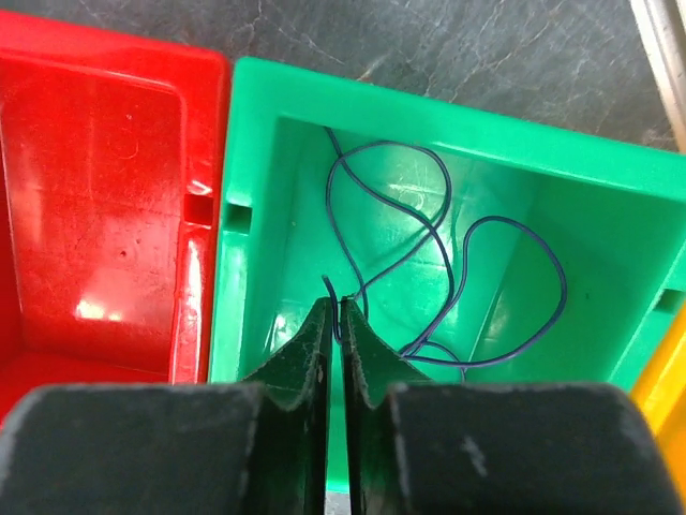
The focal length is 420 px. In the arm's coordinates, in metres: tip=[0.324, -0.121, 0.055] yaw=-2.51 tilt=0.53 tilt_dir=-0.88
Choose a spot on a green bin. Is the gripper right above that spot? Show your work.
Green bin: pixel (606, 201)
Going straight down, the gripper lands at: (338, 267)
Gap right in the picture ≈ 0.084 m
Gap up in the picture ≈ 0.040 m
Picture right, in the arm's axes = (cos(yaw), sin(yaw)) = (cos(-2.51), sin(-2.51)) = (-0.807, -0.590)
Picture up, in the arm's axes = (-sin(yaw), cos(yaw)) = (0.590, -0.807)
Move = gap right * picture right + gap up * picture up = 0.084 * (-0.807, -0.590) + 0.040 * (0.590, -0.807) = (-0.044, -0.082) m
Target = tip + move = (0.324, -0.121) + (-0.044, -0.082) = (0.280, -0.203) m
Length of the move = sqrt((-0.044)^2 + (-0.082)^2) = 0.093 m
Lined up (within 0.02 m)? 0.093 >= 0.02, so no
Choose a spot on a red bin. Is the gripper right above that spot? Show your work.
Red bin: pixel (113, 118)
Going straight down, the gripper lands at: (338, 267)
Gap right in the picture ≈ -0.089 m
Gap up in the picture ≈ 0.064 m
Picture right, in the arm's axes = (cos(yaw), sin(yaw)) = (cos(-2.51), sin(-2.51)) = (-0.807, -0.590)
Picture up, in the arm's axes = (-sin(yaw), cos(yaw)) = (0.590, -0.807)
Move = gap right * picture right + gap up * picture up = -0.089 * (-0.807, -0.590) + 0.064 * (0.590, -0.807) = (0.110, 0.001) m
Target = tip + move = (0.324, -0.121) + (0.110, 0.001) = (0.434, -0.120) m
Length of the move = sqrt(0.110^2 + 0.001^2) = 0.110 m
Lined up (within 0.02 m)? 0.110 >= 0.02, so no
